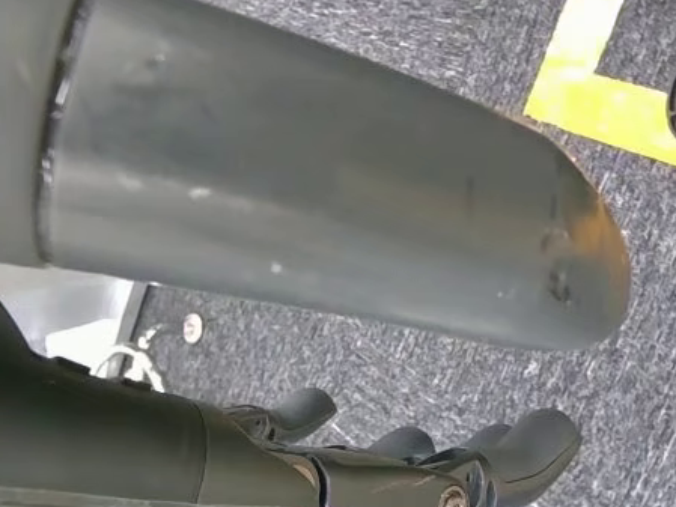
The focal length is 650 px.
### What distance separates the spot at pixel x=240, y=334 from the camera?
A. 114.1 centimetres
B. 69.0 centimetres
A.

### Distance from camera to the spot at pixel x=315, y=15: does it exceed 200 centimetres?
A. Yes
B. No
B.

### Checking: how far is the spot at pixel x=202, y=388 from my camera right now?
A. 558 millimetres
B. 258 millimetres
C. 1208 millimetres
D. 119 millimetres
C.

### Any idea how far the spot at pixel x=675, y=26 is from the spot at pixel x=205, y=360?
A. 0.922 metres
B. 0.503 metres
A.

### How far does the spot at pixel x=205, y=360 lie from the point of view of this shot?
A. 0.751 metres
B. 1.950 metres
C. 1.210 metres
C.

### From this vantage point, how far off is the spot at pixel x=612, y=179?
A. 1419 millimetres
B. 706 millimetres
B.

